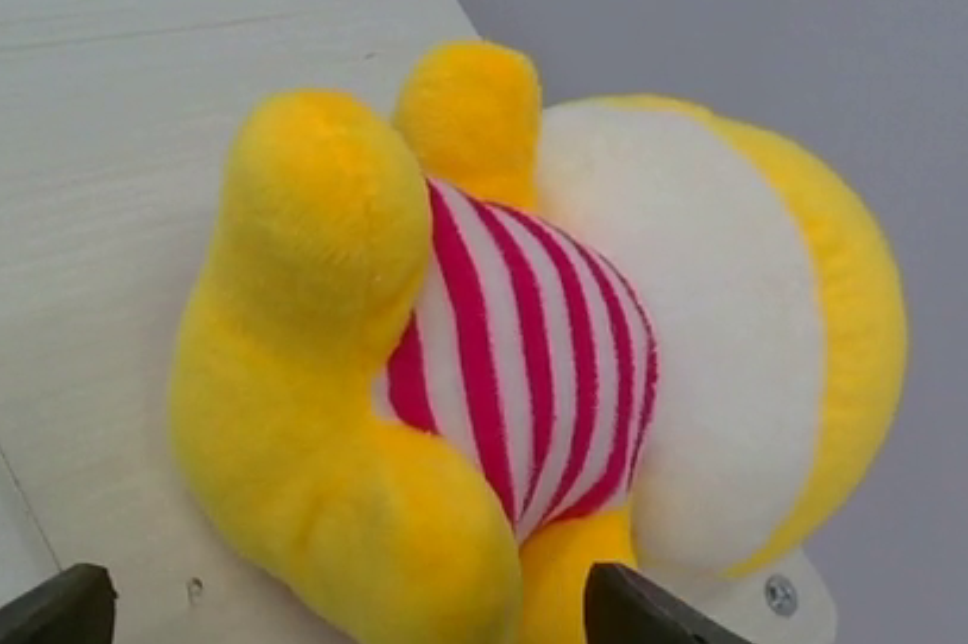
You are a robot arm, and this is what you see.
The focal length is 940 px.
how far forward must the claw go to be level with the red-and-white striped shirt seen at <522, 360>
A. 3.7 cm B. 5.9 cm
A
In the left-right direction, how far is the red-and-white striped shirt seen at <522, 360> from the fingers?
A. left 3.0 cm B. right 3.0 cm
B
